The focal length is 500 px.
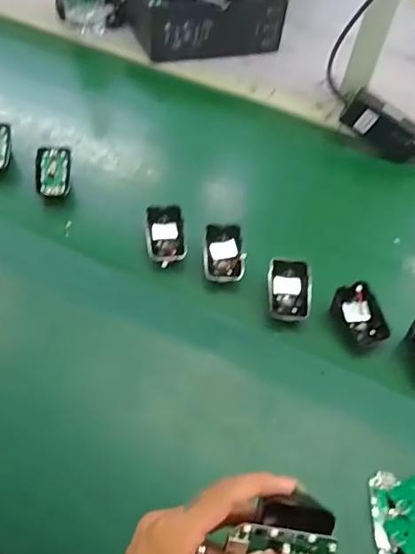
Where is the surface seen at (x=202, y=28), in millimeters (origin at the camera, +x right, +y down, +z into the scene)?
(-9, -403, 833)

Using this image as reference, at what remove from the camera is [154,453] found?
1.562 feet

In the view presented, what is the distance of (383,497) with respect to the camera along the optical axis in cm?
44.8

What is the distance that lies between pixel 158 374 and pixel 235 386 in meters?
0.080

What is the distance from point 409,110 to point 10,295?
740 mm

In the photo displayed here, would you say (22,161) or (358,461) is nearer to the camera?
(358,461)

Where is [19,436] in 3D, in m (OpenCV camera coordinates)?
(-0.179, 0.151, 0.468)

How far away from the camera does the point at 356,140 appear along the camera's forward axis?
2.486 ft

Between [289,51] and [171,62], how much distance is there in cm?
22.6

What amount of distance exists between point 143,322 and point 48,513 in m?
0.206

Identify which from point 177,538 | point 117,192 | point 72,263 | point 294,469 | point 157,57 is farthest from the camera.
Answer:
point 157,57

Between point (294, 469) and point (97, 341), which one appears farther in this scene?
point (97, 341)

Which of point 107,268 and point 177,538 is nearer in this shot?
point 177,538

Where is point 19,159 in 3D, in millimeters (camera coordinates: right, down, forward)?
(-259, -161, 690)

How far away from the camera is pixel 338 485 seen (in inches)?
18.05

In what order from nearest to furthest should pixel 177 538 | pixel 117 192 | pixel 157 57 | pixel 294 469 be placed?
pixel 177 538 → pixel 294 469 → pixel 117 192 → pixel 157 57

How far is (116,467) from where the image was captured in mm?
472

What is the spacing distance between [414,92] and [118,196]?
592 millimetres

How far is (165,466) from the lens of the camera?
469mm

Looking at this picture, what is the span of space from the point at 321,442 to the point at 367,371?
3.94 inches

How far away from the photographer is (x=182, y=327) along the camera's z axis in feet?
1.796

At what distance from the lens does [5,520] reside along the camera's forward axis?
0.442 m

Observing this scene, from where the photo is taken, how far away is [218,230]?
0.587 m
